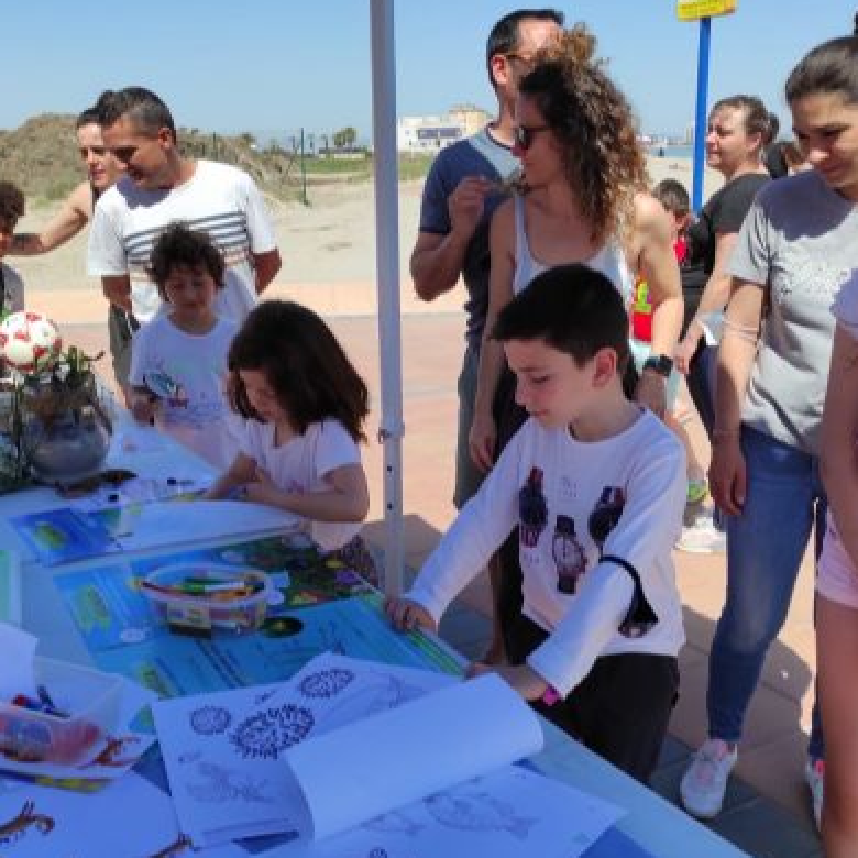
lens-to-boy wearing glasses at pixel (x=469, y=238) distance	10ft.
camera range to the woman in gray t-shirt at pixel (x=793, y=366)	9ft.
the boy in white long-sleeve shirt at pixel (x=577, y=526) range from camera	7ft.
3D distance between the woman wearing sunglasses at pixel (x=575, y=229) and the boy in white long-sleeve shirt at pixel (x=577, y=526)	3ft.
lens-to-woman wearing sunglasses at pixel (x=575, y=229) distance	9ft.
